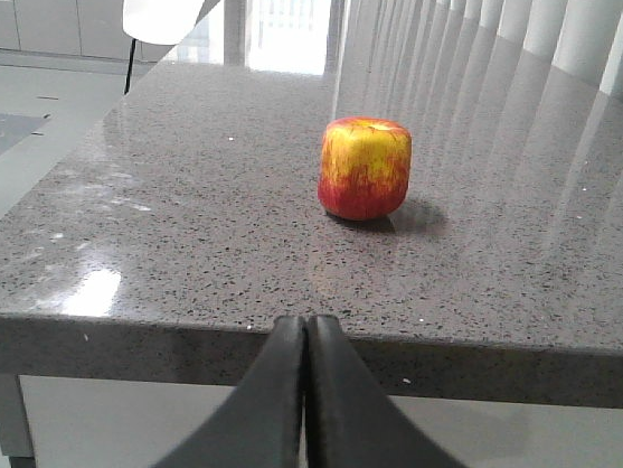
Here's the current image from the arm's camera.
Prompt: Is the apple at (x=365, y=168) at less than 30 inches from the camera?
Response: Yes.

Prompt: Quick one: depth of the spot at pixel (x=16, y=214)? Roughly is fine.
Response: Approx. 14 inches.

Prompt: How far back from the lens is the spot at pixel (x=125, y=122)? Roughly is fine.
Response: Approx. 21 inches.

Prompt: quick check: the spot at pixel (x=109, y=246) or the spot at pixel (x=175, y=180) closer to cam?
Response: The spot at pixel (x=109, y=246).

Prompt: Answer this for the image: the spot at pixel (x=425, y=228) closer to the camera than the spot at pixel (x=170, y=149)?
Response: Yes.

Prompt: How far does the camera sit from the spot at pixel (x=424, y=395)? Roughly is fine.
Response: Approx. 12 inches.

